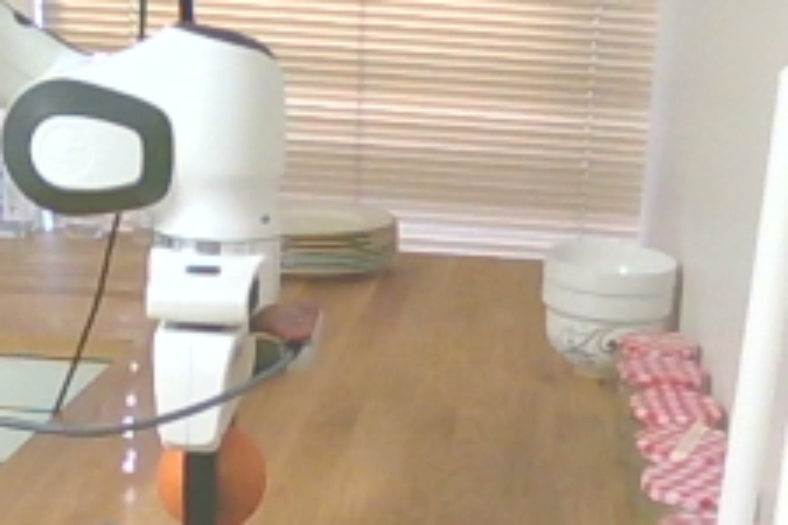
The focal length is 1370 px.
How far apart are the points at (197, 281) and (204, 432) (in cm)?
9.4
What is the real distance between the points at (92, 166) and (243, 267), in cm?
11.1
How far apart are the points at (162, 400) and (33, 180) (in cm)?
15.9
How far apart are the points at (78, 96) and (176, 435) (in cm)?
21.6
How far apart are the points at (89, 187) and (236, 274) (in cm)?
10.4
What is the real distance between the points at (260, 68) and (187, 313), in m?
0.161
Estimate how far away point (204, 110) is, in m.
0.850
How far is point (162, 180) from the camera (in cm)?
85.6
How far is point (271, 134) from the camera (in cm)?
87.1
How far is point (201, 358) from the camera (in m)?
0.841
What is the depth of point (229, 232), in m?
0.873
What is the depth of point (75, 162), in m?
0.844
